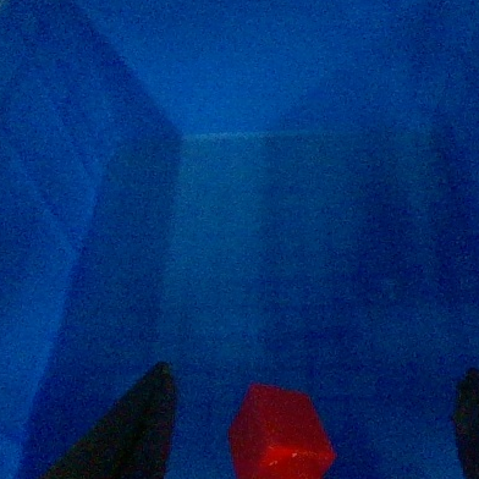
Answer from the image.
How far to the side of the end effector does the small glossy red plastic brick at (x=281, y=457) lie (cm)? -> Maybe 0.4 cm left.
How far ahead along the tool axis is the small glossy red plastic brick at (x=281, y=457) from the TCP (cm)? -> Approx. 6.5 cm.
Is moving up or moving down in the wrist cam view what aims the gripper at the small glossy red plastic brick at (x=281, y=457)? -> Nudge it down.
